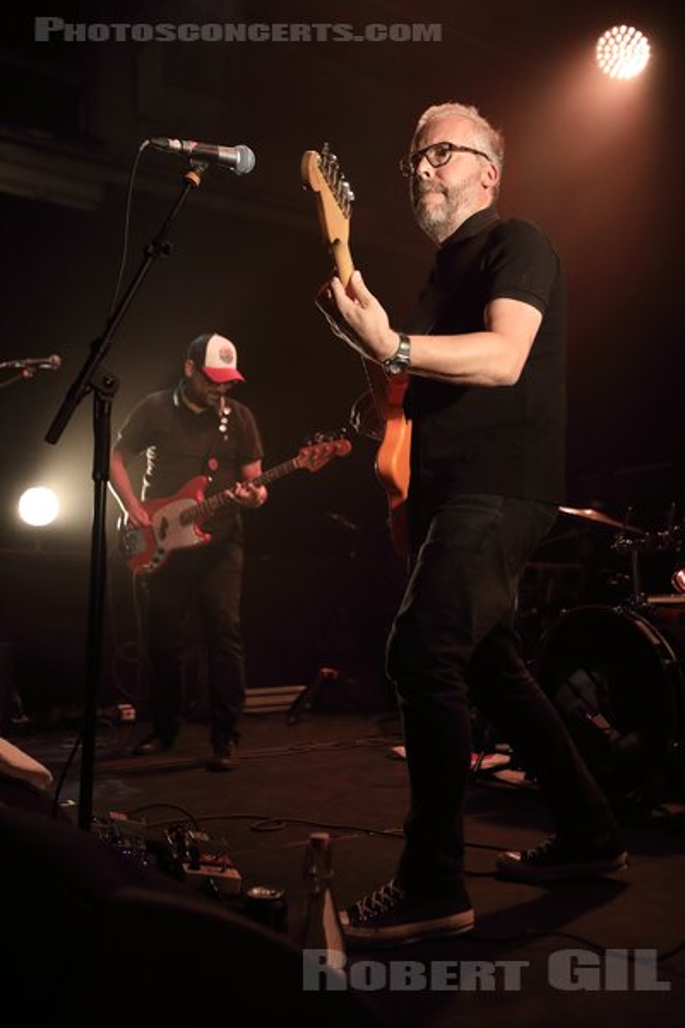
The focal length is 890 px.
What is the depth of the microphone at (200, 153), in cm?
282.4
